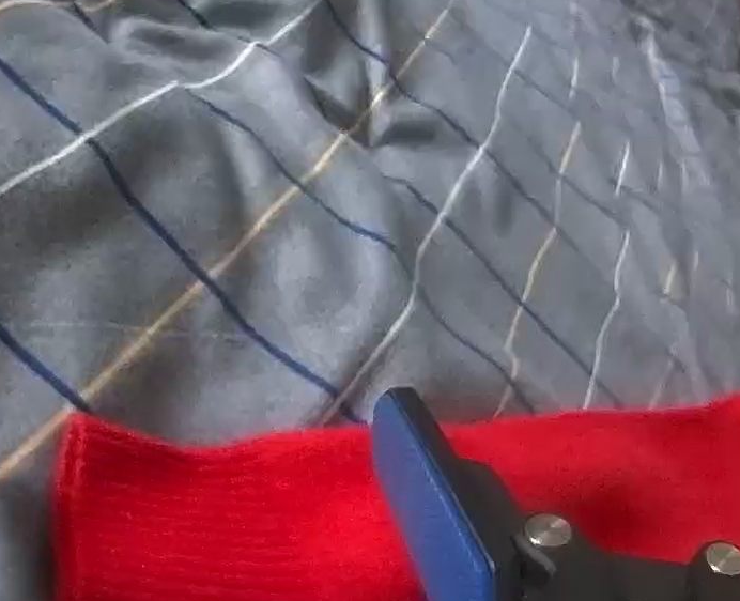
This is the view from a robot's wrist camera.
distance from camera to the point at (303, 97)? 8.6 in
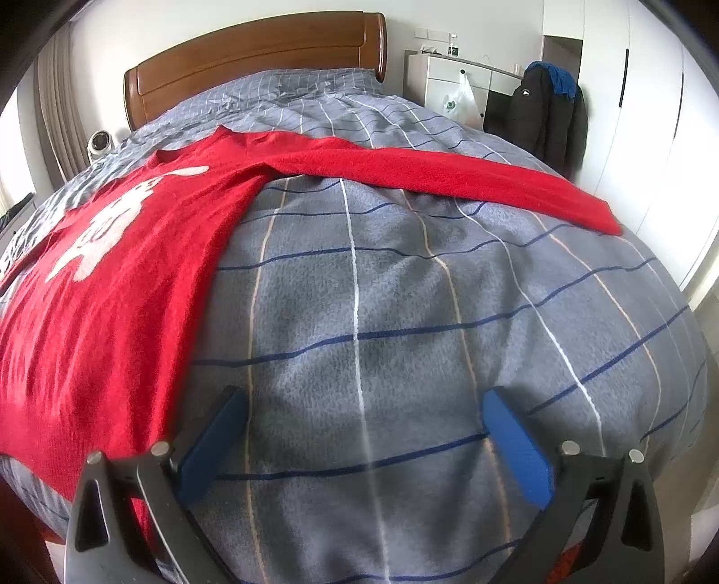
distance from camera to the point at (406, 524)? 3.1 in
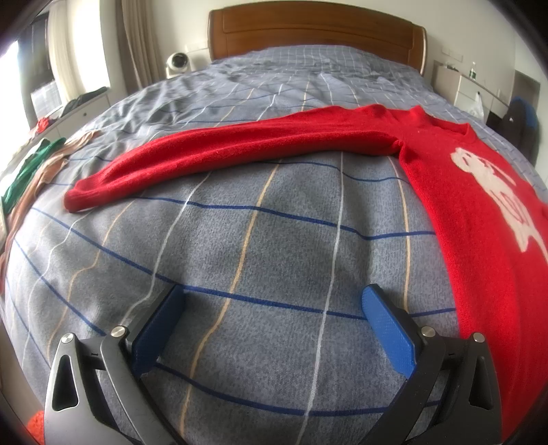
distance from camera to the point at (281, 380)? 2.5 in
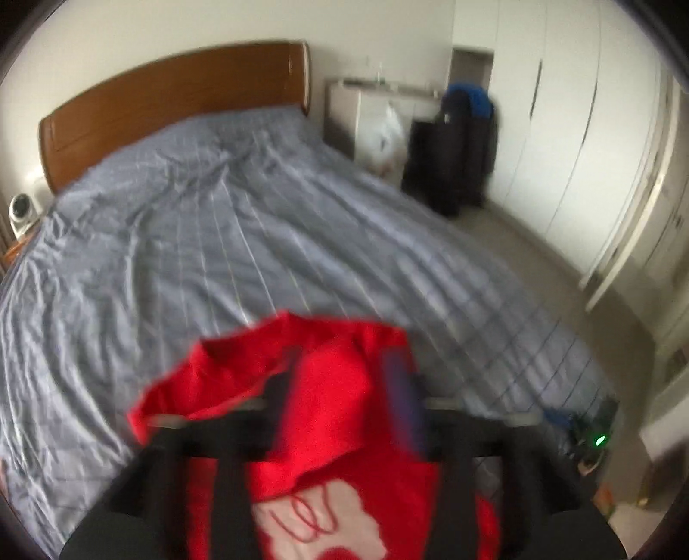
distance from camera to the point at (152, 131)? 38.4 in
